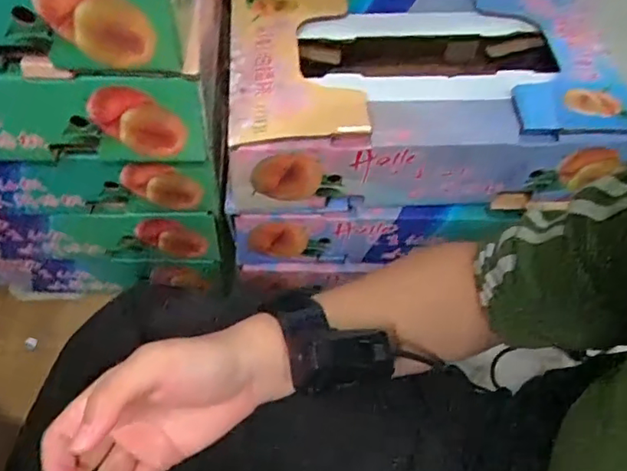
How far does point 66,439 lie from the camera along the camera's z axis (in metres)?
0.32

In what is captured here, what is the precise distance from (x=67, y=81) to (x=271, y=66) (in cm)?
22.4

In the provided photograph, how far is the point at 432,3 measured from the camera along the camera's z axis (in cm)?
67.7

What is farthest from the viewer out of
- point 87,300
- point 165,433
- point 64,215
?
point 87,300

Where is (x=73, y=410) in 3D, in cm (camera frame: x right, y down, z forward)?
(-14.2, 10.3, 33.0)

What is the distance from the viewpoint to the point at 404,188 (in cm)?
58.2

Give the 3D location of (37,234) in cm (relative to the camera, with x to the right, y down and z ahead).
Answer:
(-30.7, -0.1, 62.4)

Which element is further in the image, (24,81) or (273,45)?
(273,45)

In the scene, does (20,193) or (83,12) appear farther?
(20,193)

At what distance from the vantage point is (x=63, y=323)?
0.72 metres

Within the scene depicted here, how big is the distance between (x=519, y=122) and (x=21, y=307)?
63.4 cm

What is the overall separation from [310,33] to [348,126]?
0.16 meters

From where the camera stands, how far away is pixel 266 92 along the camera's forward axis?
55.9 cm

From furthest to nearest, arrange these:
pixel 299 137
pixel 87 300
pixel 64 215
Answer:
pixel 87 300 → pixel 64 215 → pixel 299 137

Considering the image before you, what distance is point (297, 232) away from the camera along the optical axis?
24.84 inches

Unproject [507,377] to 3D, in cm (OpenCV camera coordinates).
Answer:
(22.7, 16.6, 67.8)

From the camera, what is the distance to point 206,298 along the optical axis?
0.73 metres

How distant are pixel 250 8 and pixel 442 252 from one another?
0.38m

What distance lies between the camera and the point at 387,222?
0.62 meters

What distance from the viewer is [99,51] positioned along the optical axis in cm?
40.8

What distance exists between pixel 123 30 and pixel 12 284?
0.48 metres

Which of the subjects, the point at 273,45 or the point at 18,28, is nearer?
the point at 18,28

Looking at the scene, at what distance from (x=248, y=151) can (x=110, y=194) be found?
153 millimetres
